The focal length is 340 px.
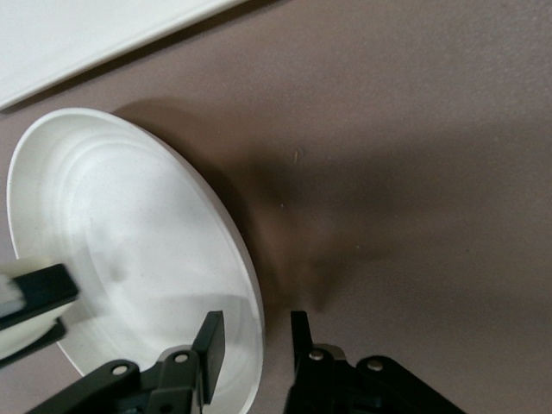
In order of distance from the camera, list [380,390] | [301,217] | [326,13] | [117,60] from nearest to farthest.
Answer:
1. [380,390]
2. [326,13]
3. [301,217]
4. [117,60]

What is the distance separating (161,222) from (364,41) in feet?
0.435

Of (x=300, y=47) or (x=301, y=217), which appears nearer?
(x=300, y=47)

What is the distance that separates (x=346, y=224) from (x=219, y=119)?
2.97 inches

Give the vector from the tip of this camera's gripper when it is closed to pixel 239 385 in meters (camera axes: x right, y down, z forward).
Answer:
(-0.011, 0.039, 0.021)

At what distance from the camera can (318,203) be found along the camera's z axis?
0.473ft

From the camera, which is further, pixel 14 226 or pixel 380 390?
pixel 14 226

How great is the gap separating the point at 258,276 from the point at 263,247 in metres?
0.017

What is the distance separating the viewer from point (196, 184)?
0.484 feet

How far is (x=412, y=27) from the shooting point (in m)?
0.111

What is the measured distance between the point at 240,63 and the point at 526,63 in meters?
0.102

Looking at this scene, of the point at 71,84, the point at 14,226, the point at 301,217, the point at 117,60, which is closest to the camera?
the point at 301,217

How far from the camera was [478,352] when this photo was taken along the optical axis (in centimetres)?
13.1

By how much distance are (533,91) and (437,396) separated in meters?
0.095

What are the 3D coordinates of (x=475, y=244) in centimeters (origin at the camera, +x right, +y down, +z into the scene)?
(7.2, 1.3, 12.1)

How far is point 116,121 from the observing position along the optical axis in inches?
5.99

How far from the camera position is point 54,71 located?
0.634 feet

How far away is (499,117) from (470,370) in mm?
100

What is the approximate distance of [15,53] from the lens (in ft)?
0.668

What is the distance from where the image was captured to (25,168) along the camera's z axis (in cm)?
19.5

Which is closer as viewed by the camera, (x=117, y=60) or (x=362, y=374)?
(x=362, y=374)

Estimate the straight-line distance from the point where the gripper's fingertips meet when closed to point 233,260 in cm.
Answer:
3.6

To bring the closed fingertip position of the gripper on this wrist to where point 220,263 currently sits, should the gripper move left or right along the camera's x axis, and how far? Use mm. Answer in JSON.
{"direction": "left", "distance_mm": 19}

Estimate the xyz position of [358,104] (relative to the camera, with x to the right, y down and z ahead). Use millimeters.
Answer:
(30, -39, 126)

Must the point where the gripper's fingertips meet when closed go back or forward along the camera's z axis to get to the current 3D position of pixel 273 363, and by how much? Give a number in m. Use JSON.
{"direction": "forward", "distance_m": 0.022}

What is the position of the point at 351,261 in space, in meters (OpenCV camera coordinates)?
(0.032, 0.023, 0.145)

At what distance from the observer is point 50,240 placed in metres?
0.228
